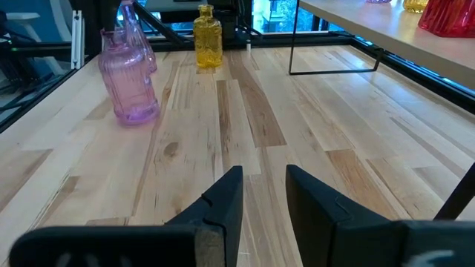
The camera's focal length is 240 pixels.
(1) Tell me whether the pink vase @ (x=122, y=62) or the red vase @ (x=447, y=18) is closer to the end effector's fingertips.
(A) the pink vase
(B) the red vase
Solution: (B)
